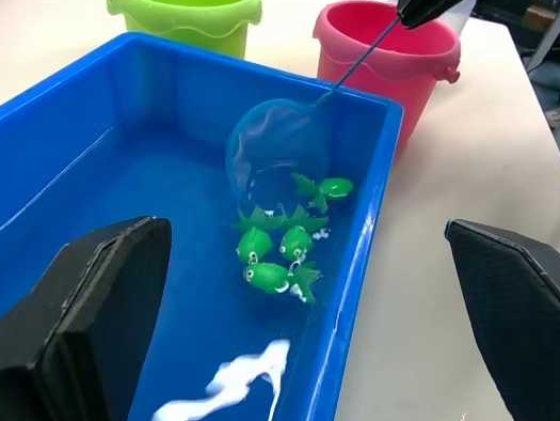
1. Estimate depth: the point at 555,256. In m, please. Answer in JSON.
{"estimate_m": 0.071}
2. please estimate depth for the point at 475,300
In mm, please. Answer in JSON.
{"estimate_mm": 86}
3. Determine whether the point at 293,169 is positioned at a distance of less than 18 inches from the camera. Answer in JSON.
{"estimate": true}
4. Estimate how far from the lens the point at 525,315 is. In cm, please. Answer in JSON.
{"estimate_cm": 6.8}
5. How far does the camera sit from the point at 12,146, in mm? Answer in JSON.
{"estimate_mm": 203}
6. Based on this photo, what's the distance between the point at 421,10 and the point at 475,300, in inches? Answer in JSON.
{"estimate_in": 8.6}
